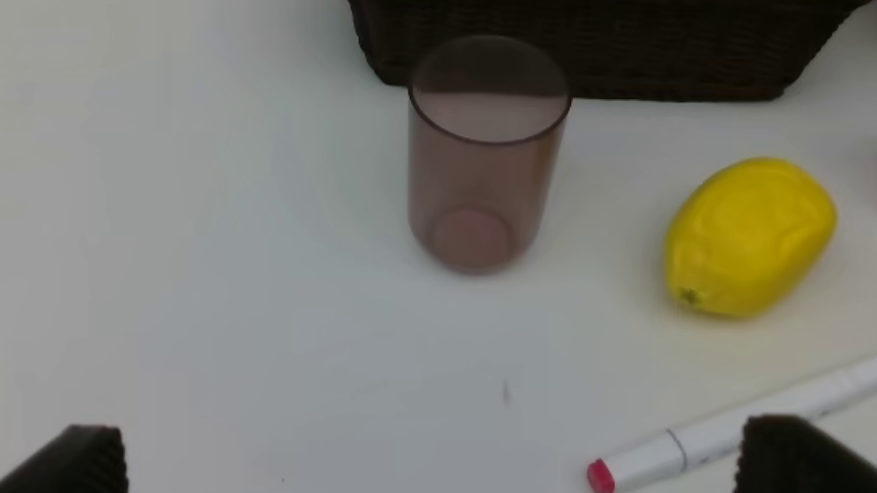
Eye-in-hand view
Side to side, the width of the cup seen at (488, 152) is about 62 mm.
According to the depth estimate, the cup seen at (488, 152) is 380 mm from the camera.
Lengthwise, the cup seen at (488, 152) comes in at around 110 mm.
